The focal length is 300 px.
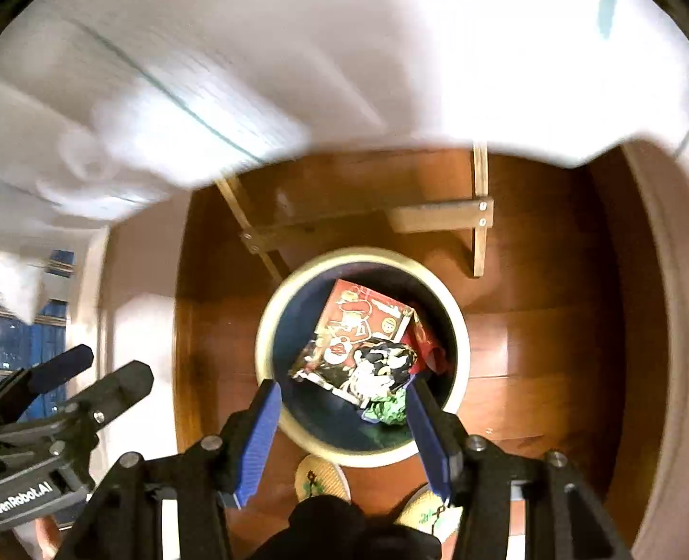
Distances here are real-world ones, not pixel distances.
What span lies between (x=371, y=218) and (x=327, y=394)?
0.26 meters

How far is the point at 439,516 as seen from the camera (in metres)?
0.38

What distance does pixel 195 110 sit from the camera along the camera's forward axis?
0.228 feet

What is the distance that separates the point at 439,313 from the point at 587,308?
0.36m

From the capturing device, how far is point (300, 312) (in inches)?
14.96

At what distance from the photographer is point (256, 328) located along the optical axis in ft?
2.04

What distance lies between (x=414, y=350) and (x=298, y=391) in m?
0.16

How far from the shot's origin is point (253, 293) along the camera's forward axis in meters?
0.64

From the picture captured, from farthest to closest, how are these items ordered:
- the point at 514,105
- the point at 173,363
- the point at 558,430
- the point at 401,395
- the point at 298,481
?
the point at 173,363, the point at 298,481, the point at 558,430, the point at 401,395, the point at 514,105

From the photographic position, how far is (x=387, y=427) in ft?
1.17

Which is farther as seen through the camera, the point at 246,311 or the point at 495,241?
the point at 246,311

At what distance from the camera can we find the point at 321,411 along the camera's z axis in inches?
14.51

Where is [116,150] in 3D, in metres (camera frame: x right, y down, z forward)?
(-0.085, -0.052, 0.078)

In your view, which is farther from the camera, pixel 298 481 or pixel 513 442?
pixel 298 481

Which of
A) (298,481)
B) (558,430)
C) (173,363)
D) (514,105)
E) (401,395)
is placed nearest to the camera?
(514,105)

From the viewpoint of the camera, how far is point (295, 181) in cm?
69.5

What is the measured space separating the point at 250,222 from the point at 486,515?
1.612 feet

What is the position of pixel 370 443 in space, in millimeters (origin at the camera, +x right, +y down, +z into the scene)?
(31, 193, 306)

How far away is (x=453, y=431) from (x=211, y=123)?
0.13m

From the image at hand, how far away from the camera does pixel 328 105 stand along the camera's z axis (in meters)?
0.07

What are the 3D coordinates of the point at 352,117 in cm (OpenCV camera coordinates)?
(0.3, -5.1, 8.1)

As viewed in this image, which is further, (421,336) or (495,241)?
(495,241)

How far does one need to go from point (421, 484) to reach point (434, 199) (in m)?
0.57
